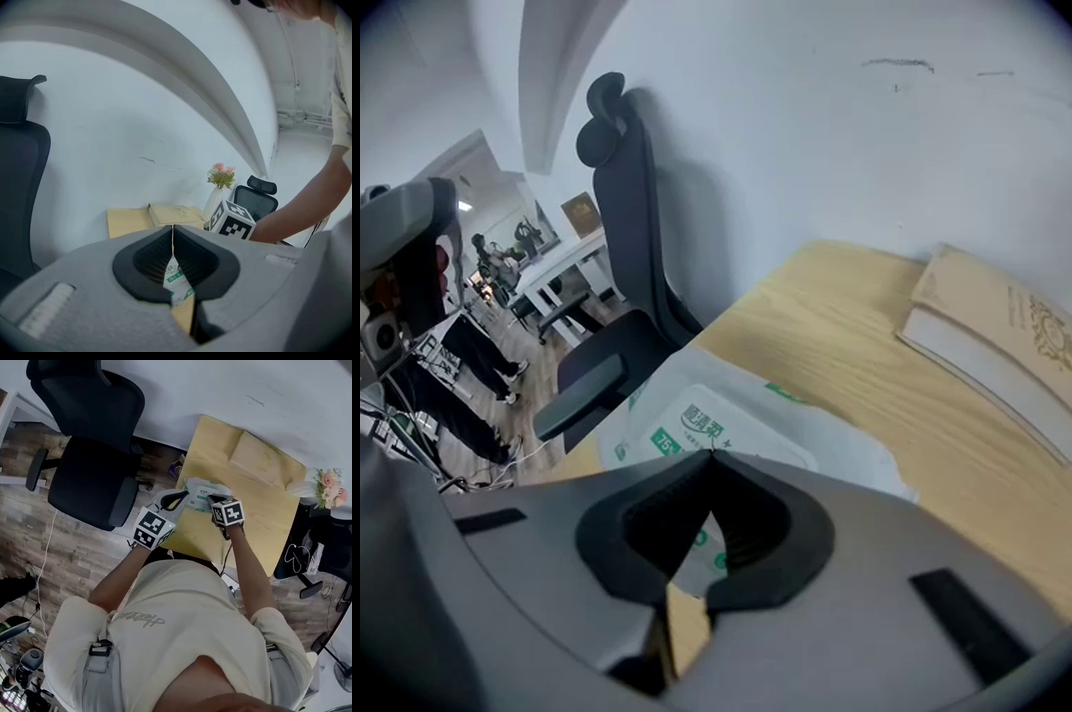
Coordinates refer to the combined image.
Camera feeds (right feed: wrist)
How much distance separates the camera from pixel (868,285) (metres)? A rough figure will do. 0.21 metres
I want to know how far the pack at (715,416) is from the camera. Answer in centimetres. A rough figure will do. 12 centimetres
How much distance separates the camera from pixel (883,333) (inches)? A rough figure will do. 7 inches
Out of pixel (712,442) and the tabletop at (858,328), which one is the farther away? the tabletop at (858,328)
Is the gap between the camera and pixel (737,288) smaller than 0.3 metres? nope
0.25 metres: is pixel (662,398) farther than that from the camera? nope
